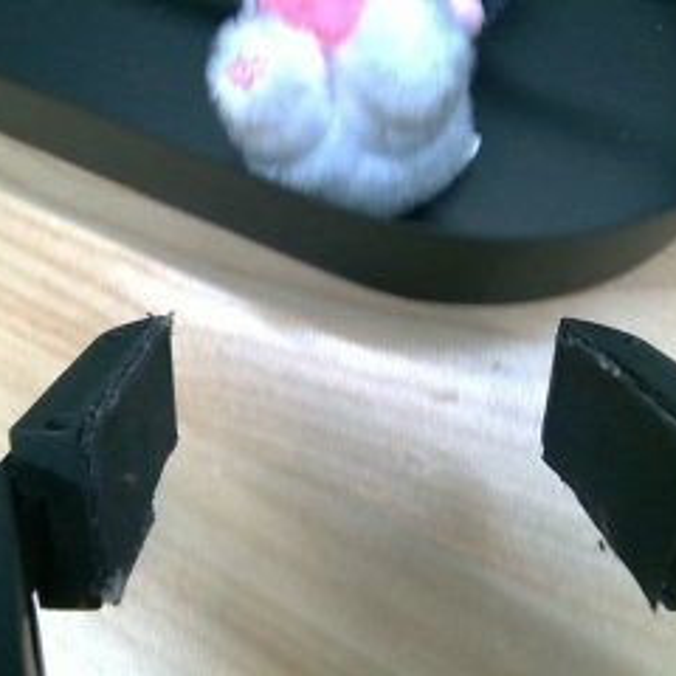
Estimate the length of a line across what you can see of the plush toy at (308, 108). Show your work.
Actual size ≈ 4.9 cm
Opposite edges: (218, 108), (468, 108)
Apparent size = 468 − 218 = 250 px
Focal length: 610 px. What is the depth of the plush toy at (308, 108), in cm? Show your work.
Depth = focal length × actual size / apparent size = 610 × 4.9 / 250 = 12.0 cm
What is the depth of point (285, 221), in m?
0.134
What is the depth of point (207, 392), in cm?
13.8
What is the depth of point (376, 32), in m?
0.108
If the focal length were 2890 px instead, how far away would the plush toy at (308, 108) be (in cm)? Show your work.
Depth = focal length × actual size / apparent size = 2890 × 4.9 / 250 = 56.6 cm
